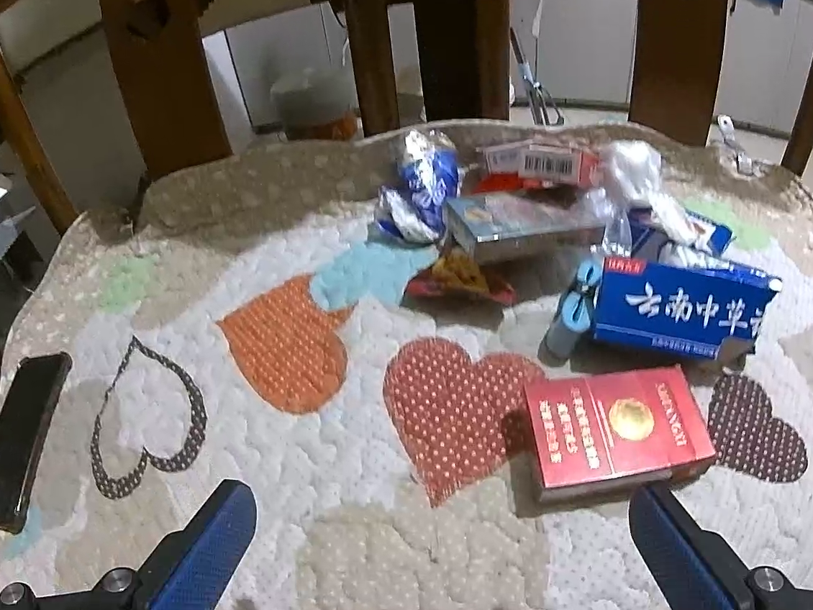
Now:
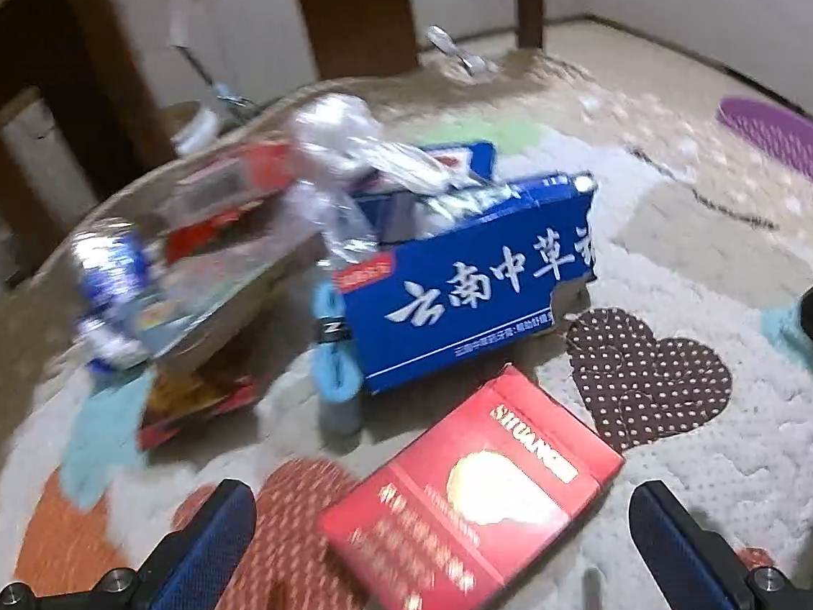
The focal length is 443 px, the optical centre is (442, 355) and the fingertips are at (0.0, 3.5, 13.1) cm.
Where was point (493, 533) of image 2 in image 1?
[624, 446]
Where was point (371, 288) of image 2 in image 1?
[625, 275]
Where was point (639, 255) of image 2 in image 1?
[791, 360]
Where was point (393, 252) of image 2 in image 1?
[645, 262]
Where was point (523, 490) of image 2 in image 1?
[652, 436]
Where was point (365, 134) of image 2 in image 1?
[654, 181]
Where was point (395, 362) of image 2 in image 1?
[615, 324]
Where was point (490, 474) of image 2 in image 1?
[638, 416]
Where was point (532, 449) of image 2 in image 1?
[668, 416]
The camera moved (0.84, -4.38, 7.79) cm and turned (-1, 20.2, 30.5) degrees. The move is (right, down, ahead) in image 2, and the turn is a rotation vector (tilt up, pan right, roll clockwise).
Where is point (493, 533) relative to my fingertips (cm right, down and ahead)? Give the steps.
In image 1: (624, 446)
Lens distortion: too large to triangulate
Depth: about 12.1 cm
Right of the camera: about 1.5 cm
Down from the camera: about 5.2 cm
From the fingertips = (right, down, depth) - fingertips = (1.5, 5.2, 12.1) - (0.0, 3.5, 13.1) = (1.5, 1.7, -1.0) cm
Between the fingers? maybe
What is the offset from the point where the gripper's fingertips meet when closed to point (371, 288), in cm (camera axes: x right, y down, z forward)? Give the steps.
In image 1: (625, 275)
Lens distortion: too large to triangulate
Depth: about 14.7 cm
Right of the camera = (x - centre x) * depth / focal length = (371 - 442) * 14.7 / 443 = -2.4 cm
Down from the camera = (y - centre y) * depth / focal length = (288 - 355) * 14.7 / 443 = -2.2 cm
From the fingertips = (right, down, depth) - fingertips = (-2.4, -2.2, 14.7) - (0.0, 3.5, 13.1) = (-2.4, -5.7, 1.6) cm
Between the fingers? no
